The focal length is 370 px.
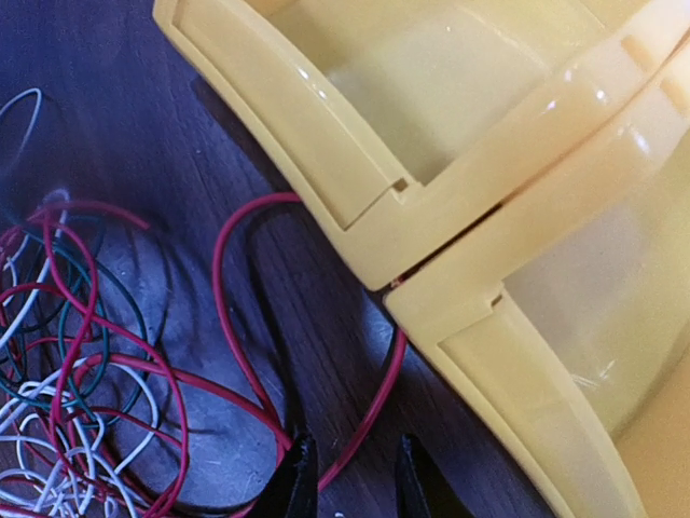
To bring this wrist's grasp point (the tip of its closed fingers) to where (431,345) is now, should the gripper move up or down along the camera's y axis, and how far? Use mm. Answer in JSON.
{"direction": "up", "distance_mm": 34}

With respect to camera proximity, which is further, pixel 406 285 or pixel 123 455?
pixel 123 455

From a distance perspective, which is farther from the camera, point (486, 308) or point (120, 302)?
point (120, 302)

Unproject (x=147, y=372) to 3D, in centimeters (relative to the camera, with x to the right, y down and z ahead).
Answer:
(-7.3, 4.1, 11.3)

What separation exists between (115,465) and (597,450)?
16.2 cm

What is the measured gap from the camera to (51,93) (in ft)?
0.408

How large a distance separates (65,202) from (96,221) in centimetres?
2.2

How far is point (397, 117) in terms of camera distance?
0.388 feet

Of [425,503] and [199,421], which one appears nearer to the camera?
[425,503]

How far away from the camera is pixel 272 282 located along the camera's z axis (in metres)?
0.116

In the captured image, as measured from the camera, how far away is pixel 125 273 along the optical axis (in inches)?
4.58

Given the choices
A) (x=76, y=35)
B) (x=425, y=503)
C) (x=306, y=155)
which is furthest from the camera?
(x=76, y=35)

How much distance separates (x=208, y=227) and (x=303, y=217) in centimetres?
3.3

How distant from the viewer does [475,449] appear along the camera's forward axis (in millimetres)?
110

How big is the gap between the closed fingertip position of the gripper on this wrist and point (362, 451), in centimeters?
2.1

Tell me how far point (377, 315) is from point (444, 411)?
40mm

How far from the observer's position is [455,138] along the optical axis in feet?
0.386

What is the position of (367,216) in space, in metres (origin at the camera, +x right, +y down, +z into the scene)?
(0.003, -0.008, 0.075)

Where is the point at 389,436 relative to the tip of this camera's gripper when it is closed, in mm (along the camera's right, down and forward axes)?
(11, 5, 19)

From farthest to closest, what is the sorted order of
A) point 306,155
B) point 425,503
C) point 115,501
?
point 115,501 > point 306,155 > point 425,503

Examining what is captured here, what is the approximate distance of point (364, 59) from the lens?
0.120m

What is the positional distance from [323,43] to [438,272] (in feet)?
0.332

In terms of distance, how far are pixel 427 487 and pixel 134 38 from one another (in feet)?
0.647

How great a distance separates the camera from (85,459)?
10.6cm

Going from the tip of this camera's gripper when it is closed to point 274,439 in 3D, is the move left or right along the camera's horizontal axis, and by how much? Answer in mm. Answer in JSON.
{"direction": "left", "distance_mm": 27}

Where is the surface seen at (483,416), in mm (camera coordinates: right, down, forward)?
(33, 39, 81)

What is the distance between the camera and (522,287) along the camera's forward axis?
11.3 centimetres
